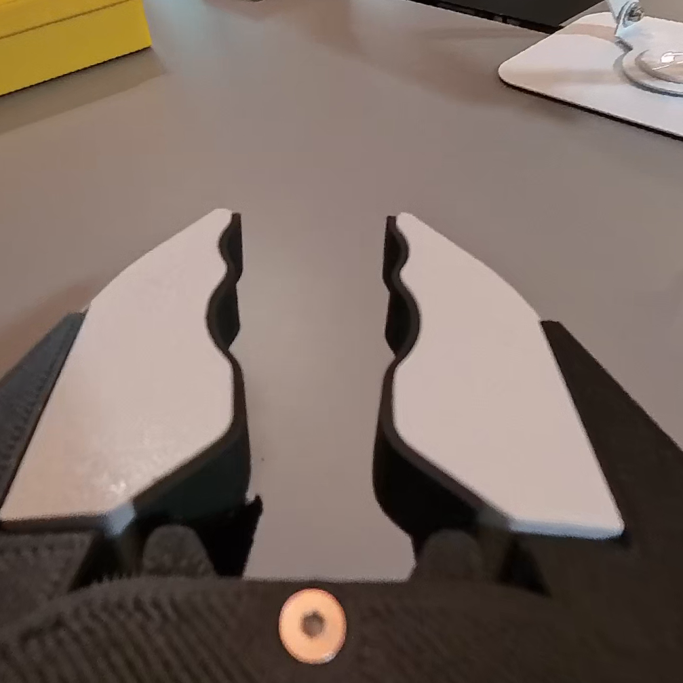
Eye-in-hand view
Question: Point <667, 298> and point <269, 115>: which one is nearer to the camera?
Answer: Of point <667, 298> and point <269, 115>, the one in front from the camera's view is point <667, 298>.

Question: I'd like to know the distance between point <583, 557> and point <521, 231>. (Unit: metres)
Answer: distance from point <583, 557> to point <521, 231> is roughly 0.255 m

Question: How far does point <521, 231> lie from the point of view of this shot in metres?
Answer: The estimated depth of point <521, 231> from the camera is 0.296 m.

